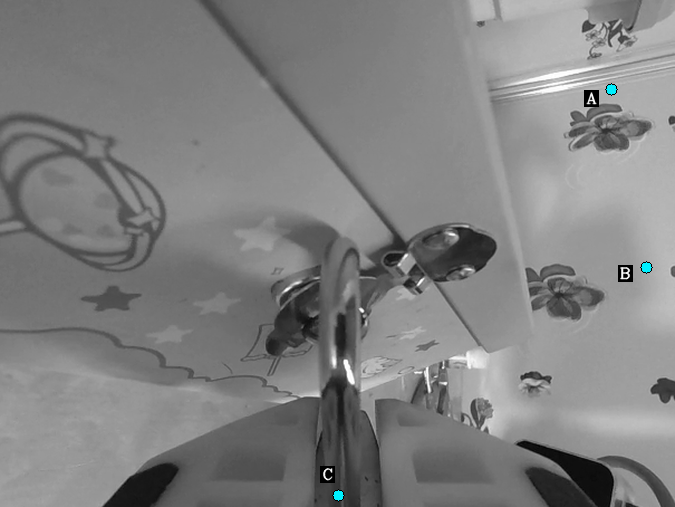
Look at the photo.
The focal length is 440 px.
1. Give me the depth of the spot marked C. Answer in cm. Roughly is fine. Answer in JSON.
{"result_cm": 6}
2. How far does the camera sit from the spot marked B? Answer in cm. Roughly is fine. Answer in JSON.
{"result_cm": 62}
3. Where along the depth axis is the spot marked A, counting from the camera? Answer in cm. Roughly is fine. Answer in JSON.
{"result_cm": 70}
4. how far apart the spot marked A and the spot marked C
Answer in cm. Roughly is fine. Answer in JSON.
{"result_cm": 84}
